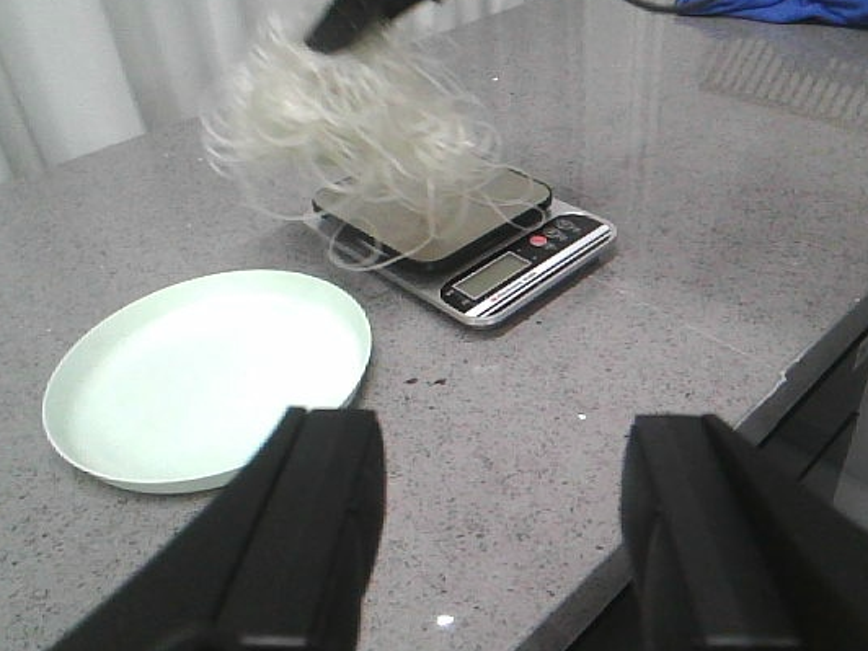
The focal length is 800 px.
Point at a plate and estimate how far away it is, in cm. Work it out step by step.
Pixel: (172, 392)
Endpoints: (72, 462), (337, 287)
Size in the image = sqrt((337 - 72)**2 + (462 - 287)**2) = 318 px
True size ~ 17.8 cm
Distance = focal length * true size / size in the image = 800 * 17.8 / 318 = 44.8 cm
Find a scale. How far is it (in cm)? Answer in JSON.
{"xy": [513, 250], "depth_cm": 54.8}
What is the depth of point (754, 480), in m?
0.093
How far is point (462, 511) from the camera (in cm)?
39.9
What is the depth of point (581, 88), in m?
0.839
